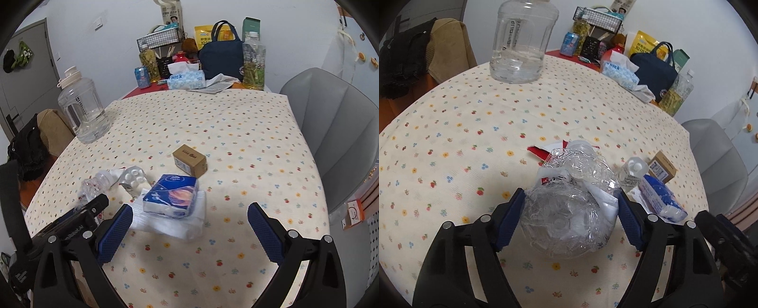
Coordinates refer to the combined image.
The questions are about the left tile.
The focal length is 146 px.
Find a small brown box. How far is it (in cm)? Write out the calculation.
Position in the image: (190, 160)
Edge pixels: (173, 151), (206, 171)
Apparent size = √((206 - 173)² + (171 - 151)²) = 39 px
Actual size ≈ 5.8 cm
Depth = focal length × actual size / apparent size = 146 × 5.8 / 39 = 21.7 cm
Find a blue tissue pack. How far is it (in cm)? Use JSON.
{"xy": [171, 195], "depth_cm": 16.3}
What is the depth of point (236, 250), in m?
0.141
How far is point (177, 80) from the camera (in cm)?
46.8
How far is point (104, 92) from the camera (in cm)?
103.2
